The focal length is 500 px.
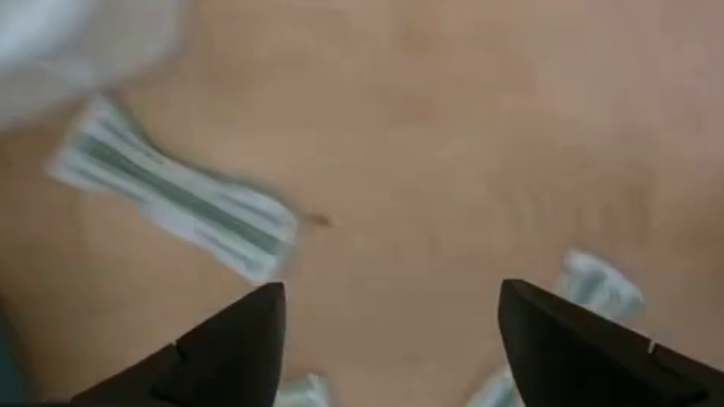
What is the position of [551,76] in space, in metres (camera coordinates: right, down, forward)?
(0.066, -0.045, 0.178)

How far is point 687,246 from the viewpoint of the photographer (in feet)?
0.620

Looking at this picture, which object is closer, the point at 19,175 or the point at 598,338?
the point at 598,338

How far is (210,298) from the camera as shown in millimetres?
189

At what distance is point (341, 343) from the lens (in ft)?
0.631

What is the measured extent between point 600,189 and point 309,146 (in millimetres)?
108

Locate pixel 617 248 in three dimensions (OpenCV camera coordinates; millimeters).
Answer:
(95, 17, 189)

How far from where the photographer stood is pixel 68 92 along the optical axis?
176 mm

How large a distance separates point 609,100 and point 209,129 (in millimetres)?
144

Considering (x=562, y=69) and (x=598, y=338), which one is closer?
(x=598, y=338)

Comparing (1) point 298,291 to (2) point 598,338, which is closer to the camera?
(2) point 598,338

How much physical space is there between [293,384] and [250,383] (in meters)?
0.125

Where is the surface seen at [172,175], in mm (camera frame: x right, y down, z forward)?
(-70, -10, 181)

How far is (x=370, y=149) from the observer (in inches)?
7.12

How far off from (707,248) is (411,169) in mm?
115

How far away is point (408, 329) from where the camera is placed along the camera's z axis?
7.56 inches

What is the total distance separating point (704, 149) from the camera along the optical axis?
0.183 metres

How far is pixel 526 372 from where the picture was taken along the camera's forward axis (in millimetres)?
93

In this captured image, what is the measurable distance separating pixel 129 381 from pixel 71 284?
0.498 feet

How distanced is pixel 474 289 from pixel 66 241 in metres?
0.157

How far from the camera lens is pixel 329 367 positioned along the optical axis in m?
0.194
